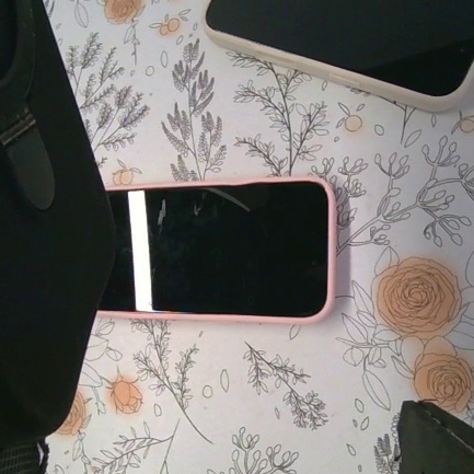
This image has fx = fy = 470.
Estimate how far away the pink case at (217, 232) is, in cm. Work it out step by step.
True size ≈ 7.2 cm
Edges: (217, 182), (217, 318)
Size in pixels = 318 − 182 = 136 px
Distance = focal length × true size / size in pixels = 470 × 7.2 / 136 = 24.9 cm
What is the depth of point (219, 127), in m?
0.27
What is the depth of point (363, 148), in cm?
24.5
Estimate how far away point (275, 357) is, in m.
0.24
